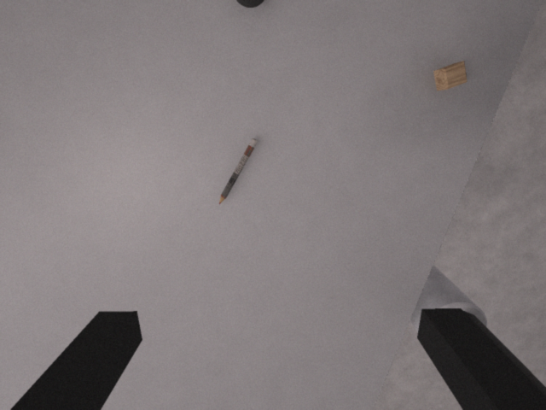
| the block at pixel [450, 76] camera depth | 298 millimeters |
| farther of the pencil at pixel [238, 169] and point [442, 396] | point [442, 396] |
| dist the pencil at pixel [238, 169] to the block at pixel [450, 76] | 250 millimeters |
| true distance point [18, 298] to point [514, 308] | 1703 millimeters |
| estimated depth of point [369, 97] | 324 millimeters |
| point [206, 17] ↔ point [442, 396] distance | 1856 millimeters |
| viewer distance to point [346, 246] | 382 millimeters |
| point [206, 17] vs point [177, 328] nearer | point [206, 17] |
